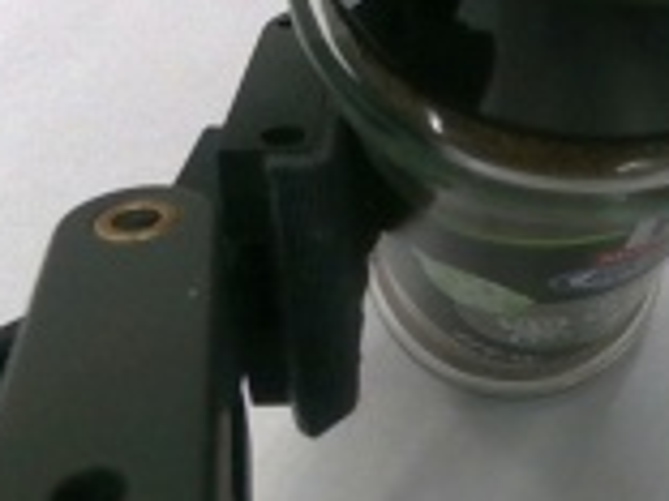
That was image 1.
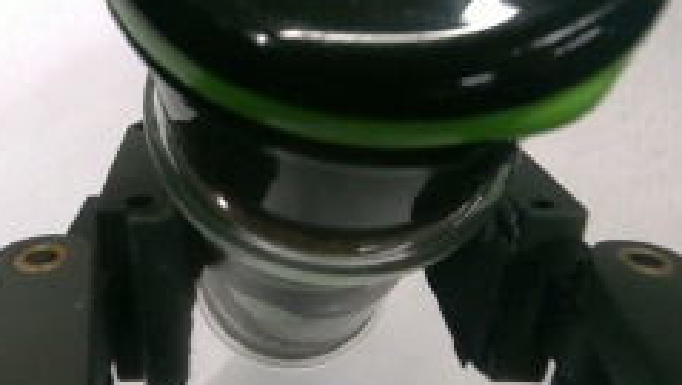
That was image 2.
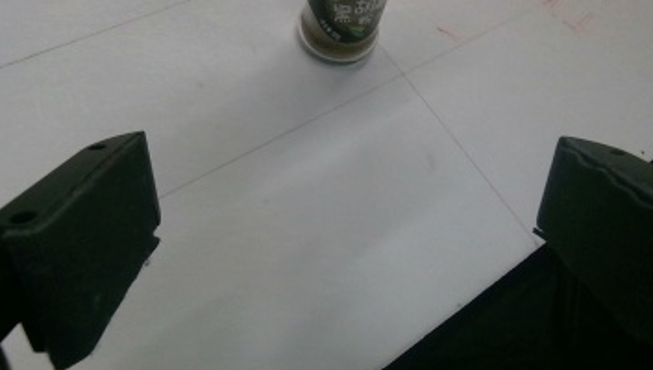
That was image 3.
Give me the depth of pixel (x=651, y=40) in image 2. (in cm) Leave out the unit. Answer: 27.6
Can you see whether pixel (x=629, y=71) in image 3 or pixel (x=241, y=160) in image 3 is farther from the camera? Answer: pixel (x=629, y=71) in image 3
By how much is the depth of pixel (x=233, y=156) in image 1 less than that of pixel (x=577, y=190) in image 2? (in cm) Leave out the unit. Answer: 17.1
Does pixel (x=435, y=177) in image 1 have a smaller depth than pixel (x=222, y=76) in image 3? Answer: Yes.
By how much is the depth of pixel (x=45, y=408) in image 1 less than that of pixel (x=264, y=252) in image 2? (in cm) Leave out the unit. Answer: 2.3
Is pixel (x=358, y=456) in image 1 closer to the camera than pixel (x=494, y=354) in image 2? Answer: No.
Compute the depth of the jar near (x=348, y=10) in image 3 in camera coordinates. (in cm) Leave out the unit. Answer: 17.4
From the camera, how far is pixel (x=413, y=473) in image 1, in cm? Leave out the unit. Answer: 13.0
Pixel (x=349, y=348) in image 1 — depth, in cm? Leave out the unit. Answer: 7.2
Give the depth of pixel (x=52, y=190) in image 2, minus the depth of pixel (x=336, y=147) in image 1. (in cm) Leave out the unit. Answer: 13.6
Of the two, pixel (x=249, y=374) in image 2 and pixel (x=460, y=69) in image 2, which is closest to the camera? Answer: pixel (x=460, y=69) in image 2
